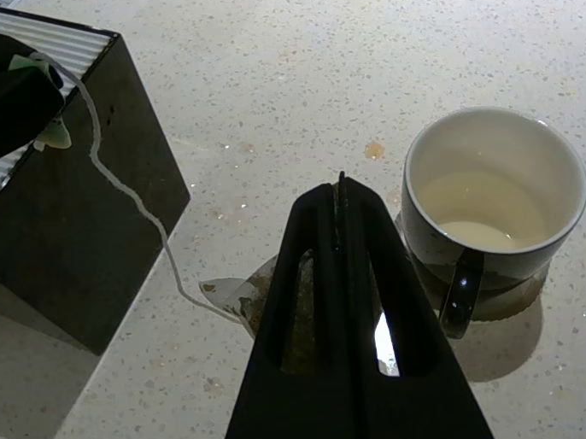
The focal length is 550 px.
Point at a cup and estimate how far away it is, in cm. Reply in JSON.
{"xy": [496, 188], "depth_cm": 32.9}
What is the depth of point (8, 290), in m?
0.275
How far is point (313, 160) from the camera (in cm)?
41.3
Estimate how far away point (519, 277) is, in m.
0.283
